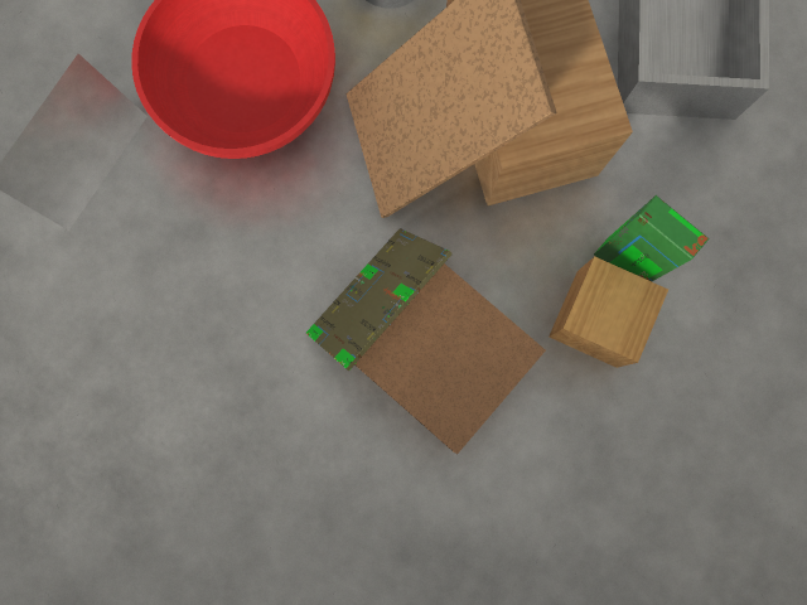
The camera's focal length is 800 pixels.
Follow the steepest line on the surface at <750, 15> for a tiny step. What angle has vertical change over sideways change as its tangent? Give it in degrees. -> approximately 90°
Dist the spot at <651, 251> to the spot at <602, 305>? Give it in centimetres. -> approximately 5 cm
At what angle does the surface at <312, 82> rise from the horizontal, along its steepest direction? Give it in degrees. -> approximately 37°
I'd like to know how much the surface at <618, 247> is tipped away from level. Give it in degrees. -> approximately 90°
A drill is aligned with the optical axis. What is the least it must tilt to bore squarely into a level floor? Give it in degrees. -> approximately 8°
